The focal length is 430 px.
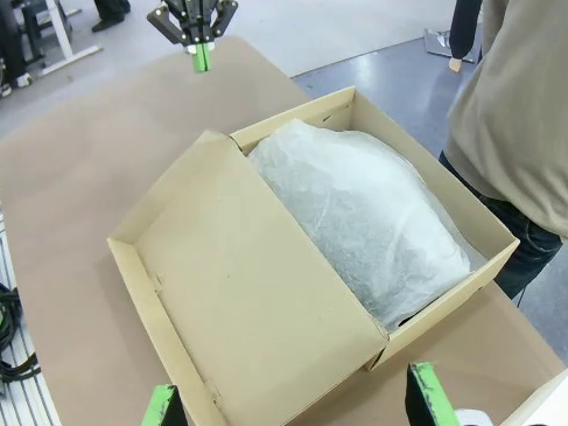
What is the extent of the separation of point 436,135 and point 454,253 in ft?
4.93

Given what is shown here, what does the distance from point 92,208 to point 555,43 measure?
701 mm

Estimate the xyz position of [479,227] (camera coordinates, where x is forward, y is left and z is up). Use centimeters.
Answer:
(44.8, -22.2, -1.3)

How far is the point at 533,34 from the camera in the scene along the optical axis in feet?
1.28

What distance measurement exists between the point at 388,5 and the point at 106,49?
1780 millimetres

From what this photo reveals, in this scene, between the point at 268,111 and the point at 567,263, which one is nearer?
the point at 268,111

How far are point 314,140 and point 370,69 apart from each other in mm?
1774

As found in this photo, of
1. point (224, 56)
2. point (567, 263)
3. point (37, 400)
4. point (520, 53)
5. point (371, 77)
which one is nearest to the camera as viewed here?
point (520, 53)

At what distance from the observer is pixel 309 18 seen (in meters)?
2.42

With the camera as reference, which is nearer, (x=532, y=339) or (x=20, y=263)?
(x=532, y=339)

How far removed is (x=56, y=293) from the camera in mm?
579

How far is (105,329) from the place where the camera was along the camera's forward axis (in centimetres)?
53.3

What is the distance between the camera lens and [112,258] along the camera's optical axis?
601mm

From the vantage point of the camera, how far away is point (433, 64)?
2.08m

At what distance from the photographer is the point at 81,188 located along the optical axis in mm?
701

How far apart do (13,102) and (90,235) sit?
2284 millimetres

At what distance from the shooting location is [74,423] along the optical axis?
45.8 centimetres

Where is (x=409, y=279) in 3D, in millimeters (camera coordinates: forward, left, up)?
(400, -123, -64)

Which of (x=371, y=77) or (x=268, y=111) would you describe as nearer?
(x=268, y=111)

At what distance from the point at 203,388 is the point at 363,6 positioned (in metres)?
2.57

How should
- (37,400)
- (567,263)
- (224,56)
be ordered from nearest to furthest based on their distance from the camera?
(37,400), (224,56), (567,263)

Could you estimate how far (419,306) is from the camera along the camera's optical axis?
1.314 feet

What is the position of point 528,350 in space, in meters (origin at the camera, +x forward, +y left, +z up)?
(0.434, -0.296, -0.161)
